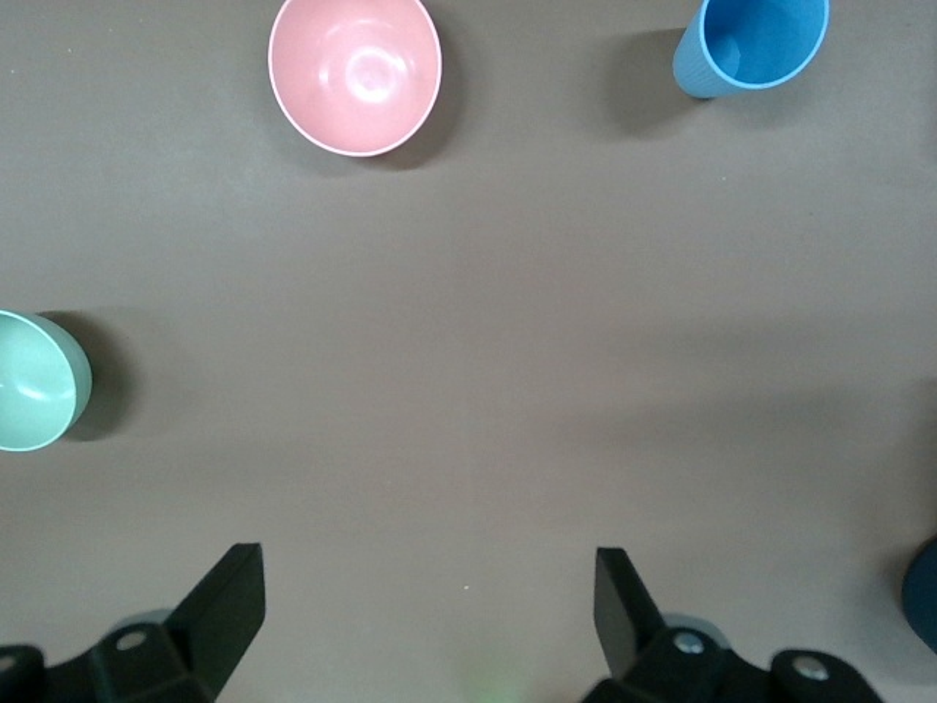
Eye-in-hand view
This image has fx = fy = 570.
Getting the TCP in line with the round matte pink bowl at 356,65 takes 8 centimeters to the left and 26 centimeters up.
The remaining forward travel before the fingers are even with the round matte pink bowl at 356,65 is 34 centimeters.
